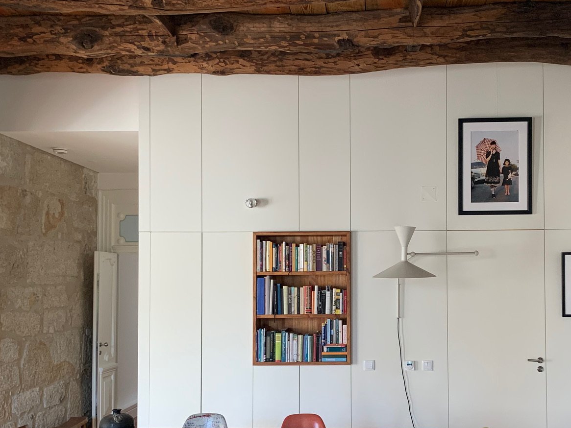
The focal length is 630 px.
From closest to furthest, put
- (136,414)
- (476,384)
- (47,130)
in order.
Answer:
1. (476,384)
2. (47,130)
3. (136,414)

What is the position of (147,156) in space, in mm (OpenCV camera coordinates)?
(-1142, -472, 5518)

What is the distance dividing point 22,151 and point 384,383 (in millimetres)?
4107

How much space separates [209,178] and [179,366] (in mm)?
1598

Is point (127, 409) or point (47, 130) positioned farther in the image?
point (127, 409)

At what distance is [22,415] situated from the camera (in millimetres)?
6120

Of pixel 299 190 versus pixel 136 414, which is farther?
pixel 136 414

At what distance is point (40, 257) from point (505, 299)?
15.0 feet

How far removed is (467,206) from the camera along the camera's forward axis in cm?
503

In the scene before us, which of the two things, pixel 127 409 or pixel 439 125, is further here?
pixel 127 409

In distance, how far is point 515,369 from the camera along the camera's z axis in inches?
190

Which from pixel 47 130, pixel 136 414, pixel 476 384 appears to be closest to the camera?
pixel 476 384

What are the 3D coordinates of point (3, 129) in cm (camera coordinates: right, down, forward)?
(-249, -73, 601)

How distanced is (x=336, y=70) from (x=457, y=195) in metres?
1.43

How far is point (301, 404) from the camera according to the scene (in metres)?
5.07

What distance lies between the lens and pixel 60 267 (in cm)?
700

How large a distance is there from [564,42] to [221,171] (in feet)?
9.69

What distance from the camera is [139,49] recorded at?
16.2ft

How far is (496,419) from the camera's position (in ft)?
15.8

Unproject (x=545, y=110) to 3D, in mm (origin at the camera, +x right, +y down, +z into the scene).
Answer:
(2133, -849, 5005)

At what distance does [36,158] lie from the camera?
262 inches

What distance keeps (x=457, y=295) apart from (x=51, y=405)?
4.35 metres

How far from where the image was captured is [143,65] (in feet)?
17.6
